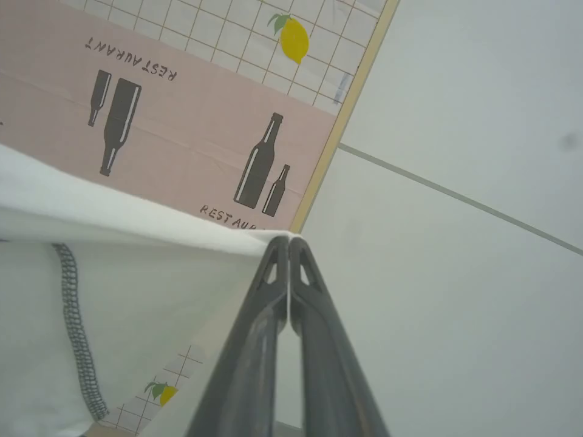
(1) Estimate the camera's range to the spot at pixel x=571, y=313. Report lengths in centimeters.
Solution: approximately 79.6 centimeters
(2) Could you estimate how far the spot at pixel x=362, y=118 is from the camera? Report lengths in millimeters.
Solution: approximately 655 millimeters
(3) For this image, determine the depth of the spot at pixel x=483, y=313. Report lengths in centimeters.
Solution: approximately 77.4 centimeters
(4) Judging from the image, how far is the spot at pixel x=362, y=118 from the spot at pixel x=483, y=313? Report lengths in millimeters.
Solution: approximately 580 millimeters
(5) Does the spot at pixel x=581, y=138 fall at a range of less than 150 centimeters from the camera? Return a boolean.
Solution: true
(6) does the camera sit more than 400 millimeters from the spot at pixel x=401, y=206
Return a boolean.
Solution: true
